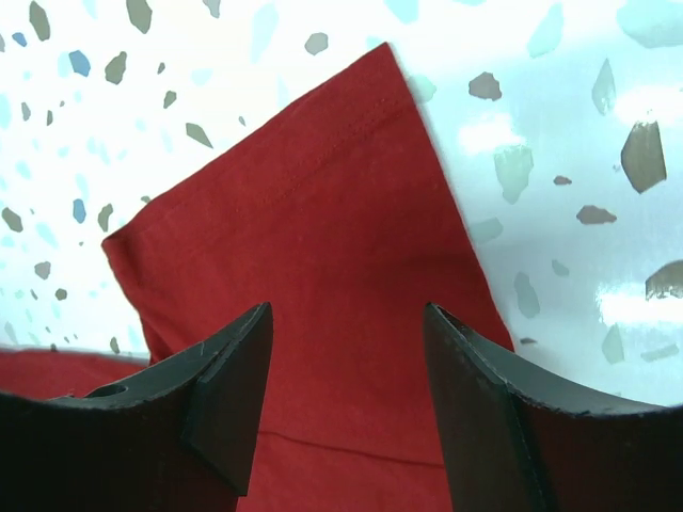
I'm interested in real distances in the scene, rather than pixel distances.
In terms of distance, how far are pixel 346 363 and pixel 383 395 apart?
2.2cm

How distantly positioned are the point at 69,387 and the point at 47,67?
0.705 feet

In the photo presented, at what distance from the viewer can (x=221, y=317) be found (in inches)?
8.56

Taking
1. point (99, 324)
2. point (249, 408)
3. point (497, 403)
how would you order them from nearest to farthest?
point (497, 403) < point (249, 408) < point (99, 324)

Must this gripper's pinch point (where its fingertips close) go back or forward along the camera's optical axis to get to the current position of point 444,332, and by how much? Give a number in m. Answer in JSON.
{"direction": "back", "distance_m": 0.033}

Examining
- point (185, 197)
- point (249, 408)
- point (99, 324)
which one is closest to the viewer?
point (249, 408)

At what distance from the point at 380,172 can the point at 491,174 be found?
1.60 inches

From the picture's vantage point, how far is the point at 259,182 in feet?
0.605

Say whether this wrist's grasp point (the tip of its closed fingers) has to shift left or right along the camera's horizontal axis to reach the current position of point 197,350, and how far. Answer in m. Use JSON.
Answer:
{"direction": "left", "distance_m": 0.034}

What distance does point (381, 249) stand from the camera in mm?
170

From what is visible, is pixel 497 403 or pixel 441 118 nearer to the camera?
pixel 497 403

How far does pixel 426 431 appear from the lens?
0.610 feet

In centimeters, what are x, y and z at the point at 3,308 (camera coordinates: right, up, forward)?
(-25.9, -3.5, 31.0)

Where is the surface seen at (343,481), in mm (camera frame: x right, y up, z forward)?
(-4, -113, 215)

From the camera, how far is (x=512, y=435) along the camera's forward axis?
0.223ft

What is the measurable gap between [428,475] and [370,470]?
0.097 feet

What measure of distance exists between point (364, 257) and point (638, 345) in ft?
0.339

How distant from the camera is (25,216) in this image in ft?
0.875

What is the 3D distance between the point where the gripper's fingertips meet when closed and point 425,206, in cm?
5.0

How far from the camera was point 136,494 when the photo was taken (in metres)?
0.060

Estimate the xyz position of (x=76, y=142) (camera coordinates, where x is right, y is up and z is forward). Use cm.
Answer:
(-15.1, 6.6, 22.8)

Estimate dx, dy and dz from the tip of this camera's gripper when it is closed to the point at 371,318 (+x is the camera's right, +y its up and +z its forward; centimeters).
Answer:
(1.1, -0.6, 3.2)

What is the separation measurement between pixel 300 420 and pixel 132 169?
0.157m

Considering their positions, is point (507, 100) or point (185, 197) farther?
point (185, 197)

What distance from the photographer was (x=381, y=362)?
18.6 cm

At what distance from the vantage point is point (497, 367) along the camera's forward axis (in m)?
0.088

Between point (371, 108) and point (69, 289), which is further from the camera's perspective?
point (69, 289)
